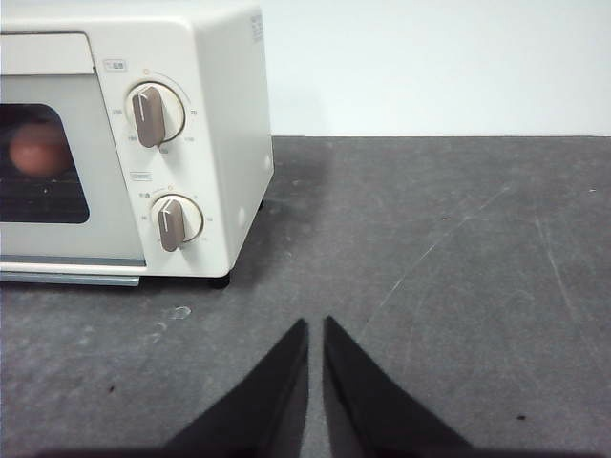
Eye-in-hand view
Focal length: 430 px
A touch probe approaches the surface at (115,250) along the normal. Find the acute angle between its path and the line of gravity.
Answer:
90 deg
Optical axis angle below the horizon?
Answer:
30 deg
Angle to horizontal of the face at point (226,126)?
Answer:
90 deg
